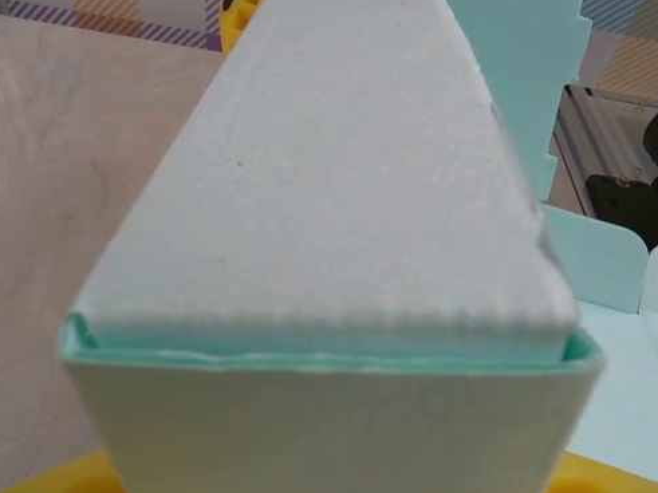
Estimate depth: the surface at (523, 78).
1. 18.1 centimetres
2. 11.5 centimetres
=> 1
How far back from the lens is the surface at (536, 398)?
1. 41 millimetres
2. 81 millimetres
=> 1
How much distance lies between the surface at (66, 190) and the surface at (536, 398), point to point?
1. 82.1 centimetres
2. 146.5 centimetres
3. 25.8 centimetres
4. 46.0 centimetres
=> 4
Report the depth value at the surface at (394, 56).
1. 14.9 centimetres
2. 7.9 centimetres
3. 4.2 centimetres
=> 2
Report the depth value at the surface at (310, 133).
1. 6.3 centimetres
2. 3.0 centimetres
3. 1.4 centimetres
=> 1
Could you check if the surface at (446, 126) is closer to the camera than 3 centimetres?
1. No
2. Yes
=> 1
